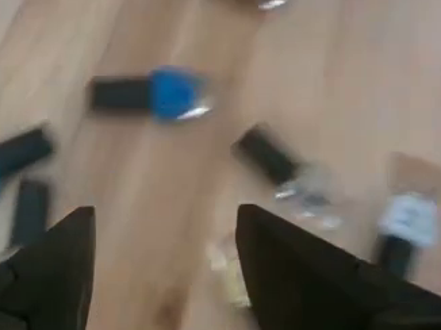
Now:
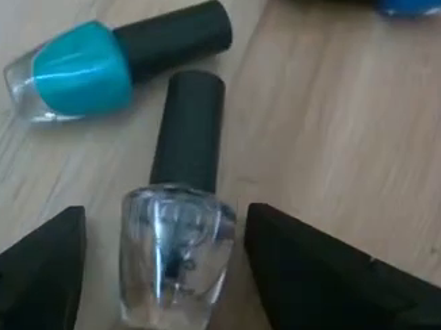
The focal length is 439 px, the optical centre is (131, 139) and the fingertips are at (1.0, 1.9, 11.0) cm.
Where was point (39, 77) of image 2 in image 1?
out of view
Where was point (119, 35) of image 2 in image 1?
out of view
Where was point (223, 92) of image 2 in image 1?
[47, 189]
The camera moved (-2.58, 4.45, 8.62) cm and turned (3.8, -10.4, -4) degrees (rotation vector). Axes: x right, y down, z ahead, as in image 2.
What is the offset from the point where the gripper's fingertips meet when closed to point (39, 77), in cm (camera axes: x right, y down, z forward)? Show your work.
Match in image 1: out of view, so can't triangulate
Depth by eye ≈ 11.3 cm
Right of the camera = (x − centre x) × depth ÷ focal length = (39 − 131) × 11.3 ÷ 439 = -2.4 cm
Down from the camera = (y − centre y) × depth ÷ focal length = (77 − 139) × 11.3 ÷ 439 = -1.6 cm
From the fingertips = (right, down, depth) − fingertips = (-2.4, -1.6, 11.3) − (1.0, 1.9, 11.0) = (-3.4, -3.5, 0.3) cm
Between the fingers? no
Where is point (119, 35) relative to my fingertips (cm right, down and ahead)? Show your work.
Match in image 1: out of view, so can't triangulate
Depth by eye ≈ 11.8 cm
Right of the camera = (x − centre x) × depth ÷ focal length = (119 − 131) × 11.8 ÷ 439 = -0.3 cm
Down from the camera = (y − centre y) × depth ÷ focal length = (35 − 139) × 11.8 ÷ 439 = -2.8 cm
From the fingertips = (right, down, depth) − fingertips = (-0.3, -2.8, 11.8) − (1.0, 1.9, 11.0) = (-1.3, -4.7, 0.8) cm
Between the fingers? no
